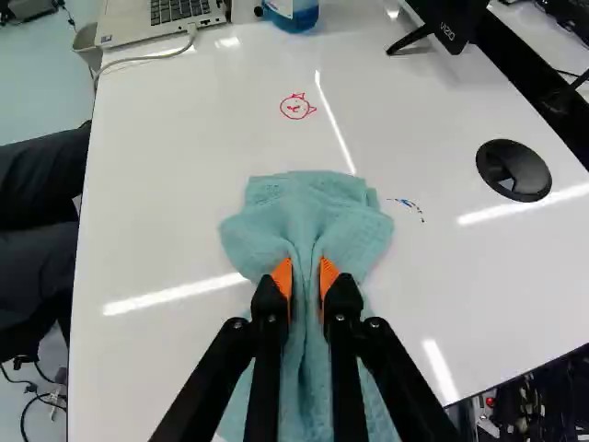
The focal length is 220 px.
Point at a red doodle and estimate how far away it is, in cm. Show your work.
Position in the image: (296, 108)
Opposite edges: (284, 116), (307, 99)
Apparent span = √((307 − 284)² + (116 − 99)²) = 29 px
Real span ≈ 4.1 cm
Depth = focal length × real span ÷ apparent span = 220 × 4.1 ÷ 29 = 31.1 cm
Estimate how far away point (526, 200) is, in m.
0.244
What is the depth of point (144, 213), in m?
0.243
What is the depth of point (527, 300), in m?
0.206
